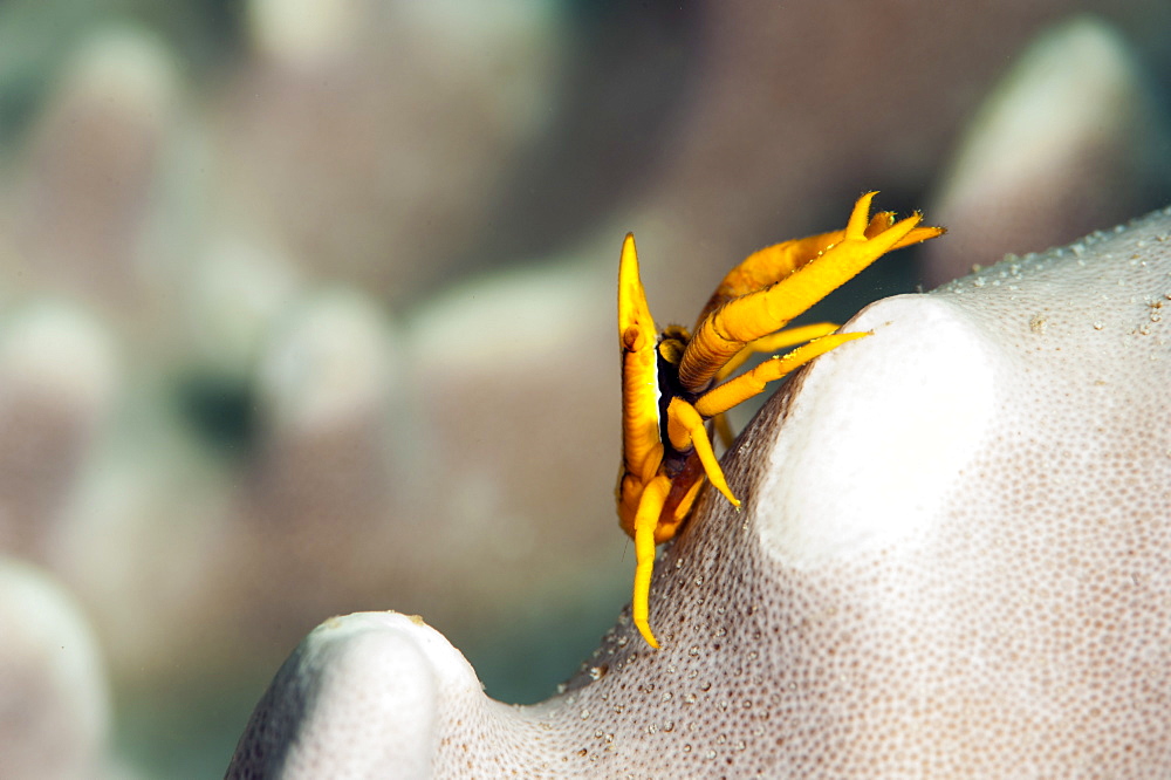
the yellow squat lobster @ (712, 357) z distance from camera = 3.3 cm
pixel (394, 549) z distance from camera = 4.4 cm
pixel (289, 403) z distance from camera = 4.3 cm
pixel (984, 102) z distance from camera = 4.5 cm
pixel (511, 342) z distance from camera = 4.6 cm
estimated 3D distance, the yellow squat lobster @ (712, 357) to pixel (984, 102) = 2.3 cm
